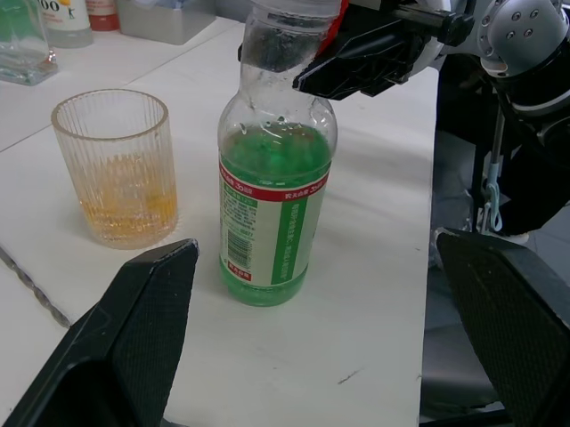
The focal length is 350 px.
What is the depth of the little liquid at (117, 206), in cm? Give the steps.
True span ≈ 6.4 cm
Opposite edges: (87, 218), (174, 184)
Span in pixels = sqrt((174 - 87)^2 + (218 - 184)^2) = 93 px
Depth = focal length * true span / span in pixels = 350 * 6.4 / 93 = 24.1 cm
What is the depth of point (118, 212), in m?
0.241
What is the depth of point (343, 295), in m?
0.249
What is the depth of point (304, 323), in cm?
23.0
